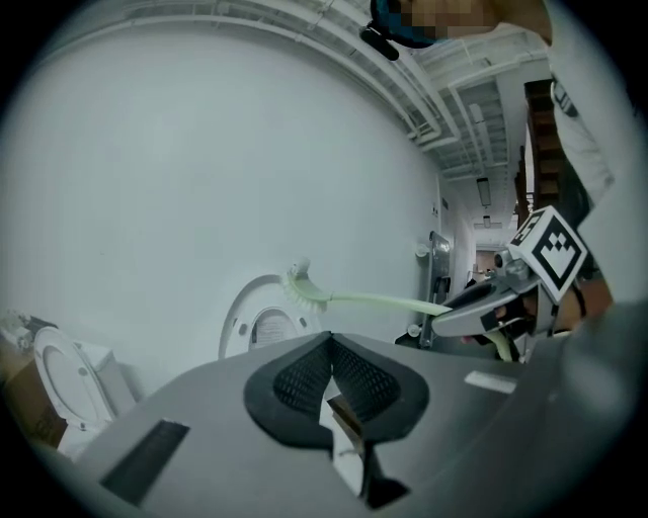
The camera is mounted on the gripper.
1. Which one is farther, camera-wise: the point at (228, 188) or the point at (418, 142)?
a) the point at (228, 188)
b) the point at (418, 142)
b
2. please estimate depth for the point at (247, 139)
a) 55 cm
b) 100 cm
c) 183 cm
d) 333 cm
a
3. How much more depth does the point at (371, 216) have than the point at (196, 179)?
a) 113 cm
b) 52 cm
b
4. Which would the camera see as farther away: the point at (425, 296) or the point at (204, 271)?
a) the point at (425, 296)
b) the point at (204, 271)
a
